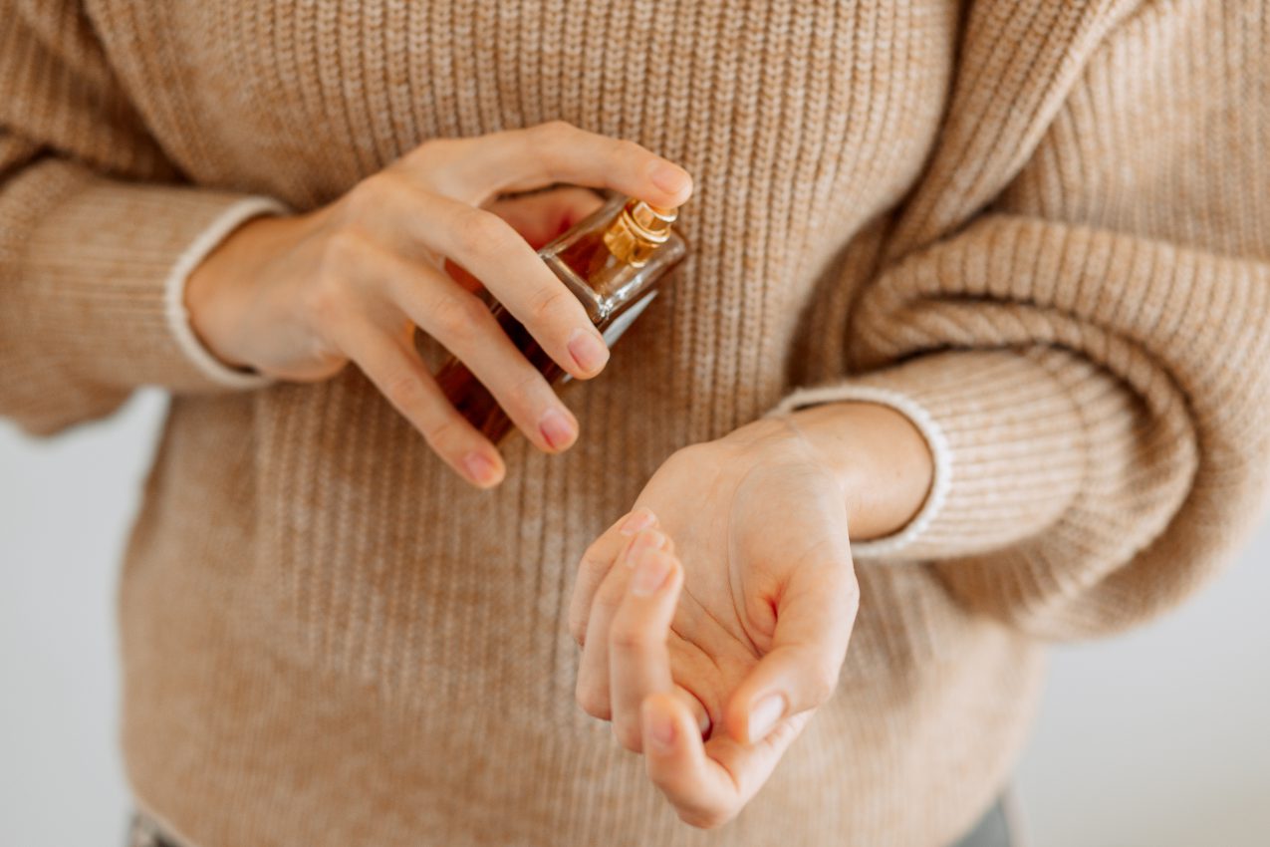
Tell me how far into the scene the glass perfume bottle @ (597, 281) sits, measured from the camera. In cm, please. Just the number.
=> 52.2
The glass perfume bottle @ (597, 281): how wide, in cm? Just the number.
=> 4.0
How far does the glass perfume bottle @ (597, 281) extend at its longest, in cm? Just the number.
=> 10.0
